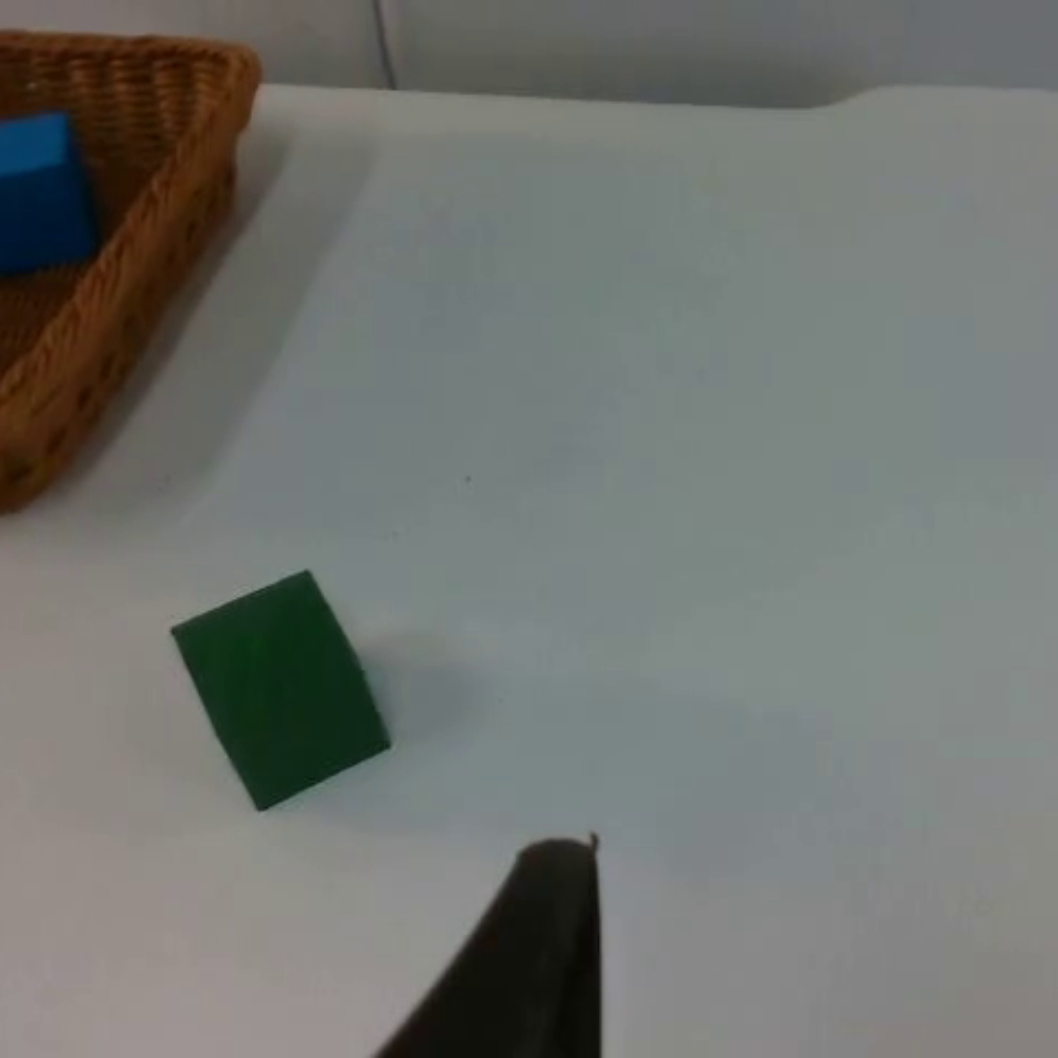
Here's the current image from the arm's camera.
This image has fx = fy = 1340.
the green cube near x=278, y=686 width estimate: 4.9 cm.
3D dist the blue cube near x=23, y=192 to the green cube near x=278, y=686: 32.5 cm.
depth reading for the blue cube near x=23, y=192: 61.7 cm.
